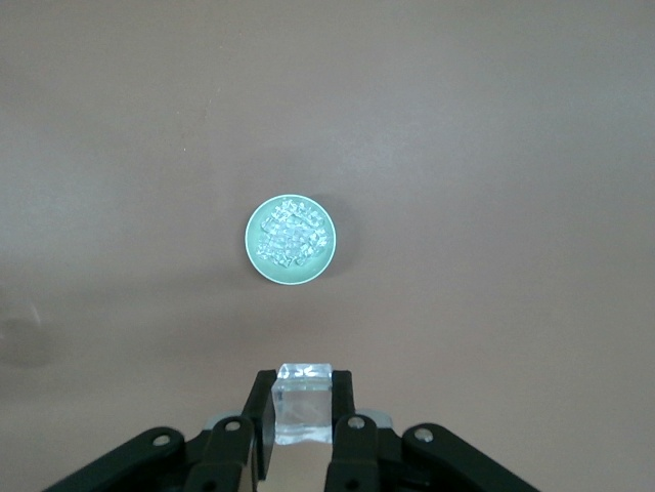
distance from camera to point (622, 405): 67.7 centimeters
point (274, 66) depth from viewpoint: 60.1 centimeters
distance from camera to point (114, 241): 62.9 centimeters
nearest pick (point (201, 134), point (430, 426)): point (430, 426)
